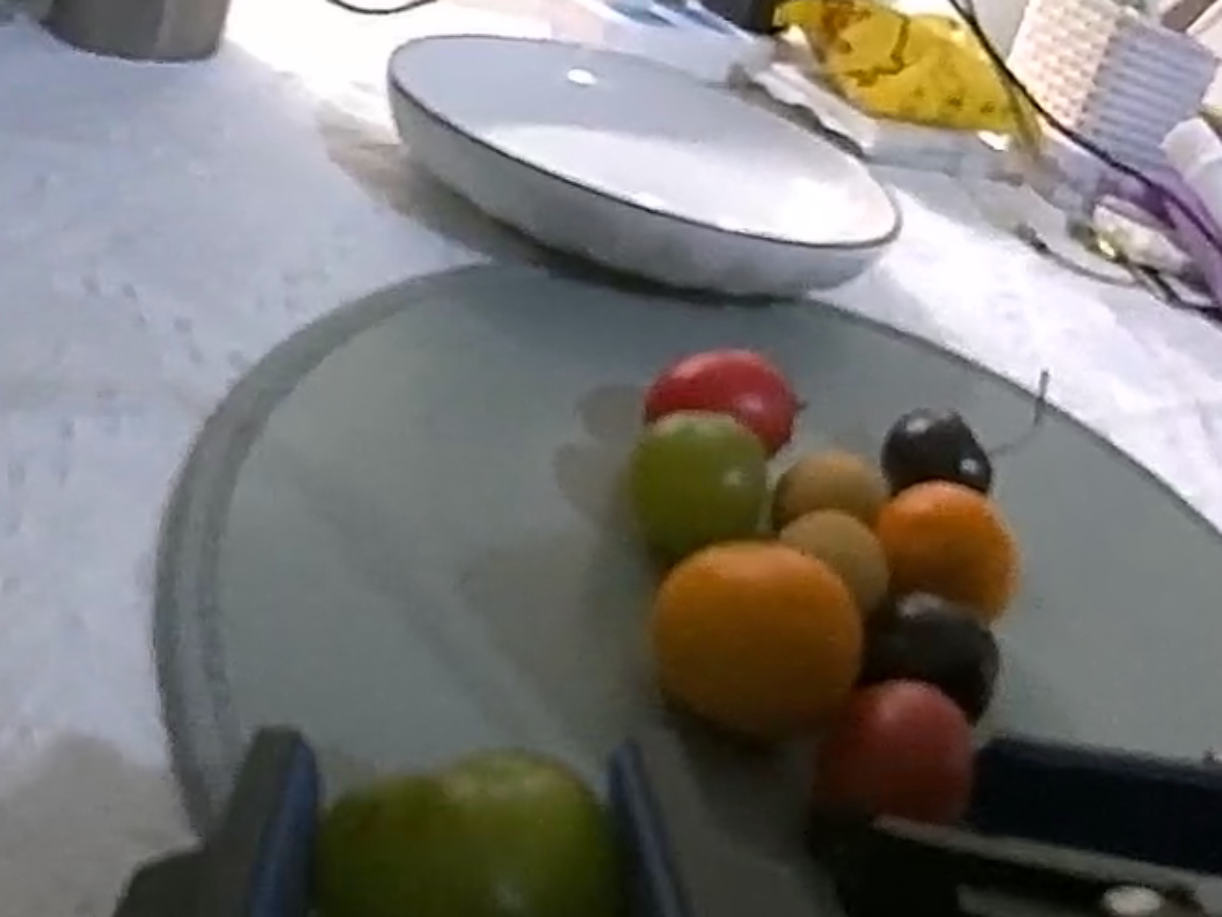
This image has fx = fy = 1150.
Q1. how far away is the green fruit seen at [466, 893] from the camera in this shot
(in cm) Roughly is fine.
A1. 10cm

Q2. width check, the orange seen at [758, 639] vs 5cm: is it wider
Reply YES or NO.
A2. NO

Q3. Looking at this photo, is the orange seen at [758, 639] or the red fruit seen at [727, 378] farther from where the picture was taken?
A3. The red fruit

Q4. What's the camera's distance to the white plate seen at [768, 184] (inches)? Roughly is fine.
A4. 16in

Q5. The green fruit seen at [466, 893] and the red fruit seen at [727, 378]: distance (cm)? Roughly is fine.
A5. 16cm

